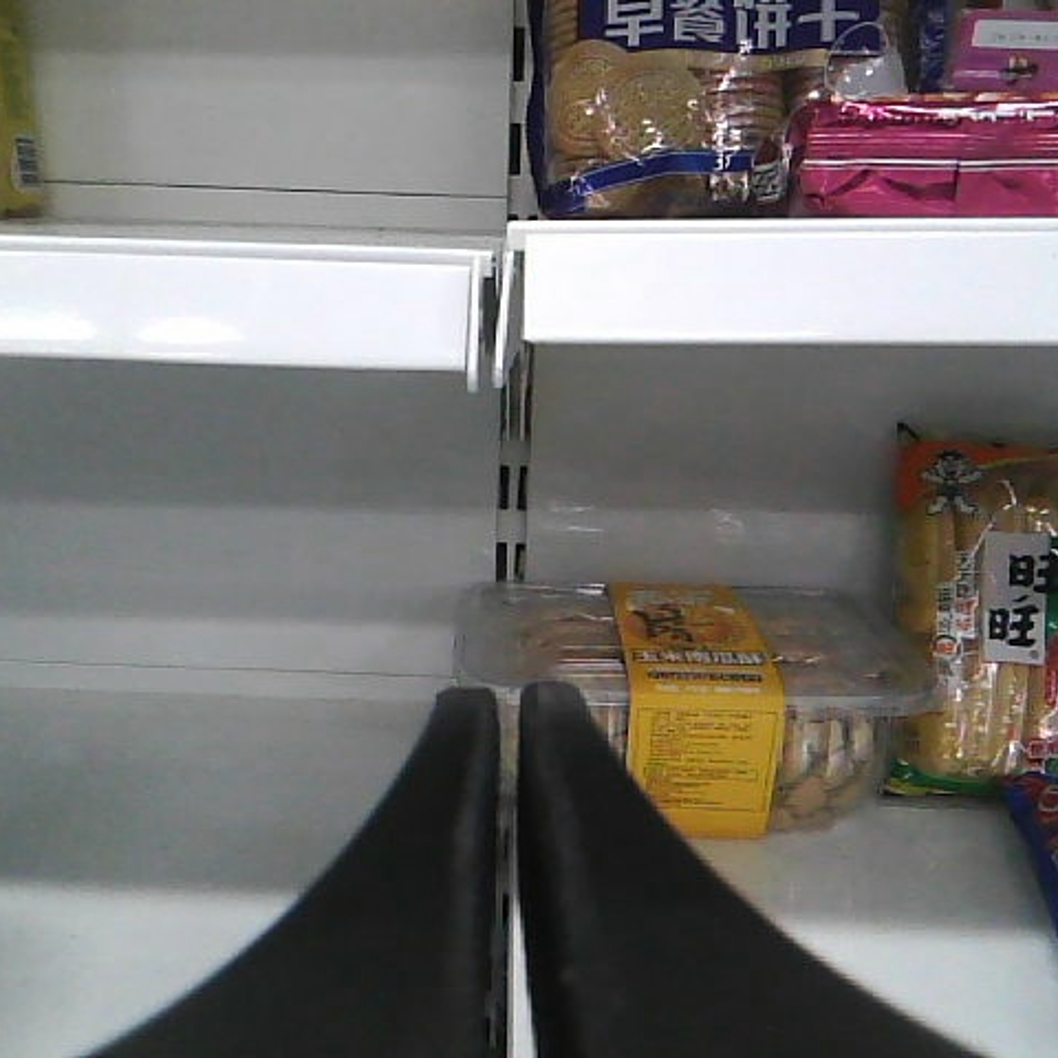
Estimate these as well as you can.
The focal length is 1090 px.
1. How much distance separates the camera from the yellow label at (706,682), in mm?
523 millimeters
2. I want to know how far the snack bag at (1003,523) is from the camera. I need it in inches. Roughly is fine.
24 inches
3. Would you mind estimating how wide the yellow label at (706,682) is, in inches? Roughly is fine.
3 inches
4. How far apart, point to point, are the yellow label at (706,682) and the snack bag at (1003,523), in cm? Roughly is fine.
21 centimeters
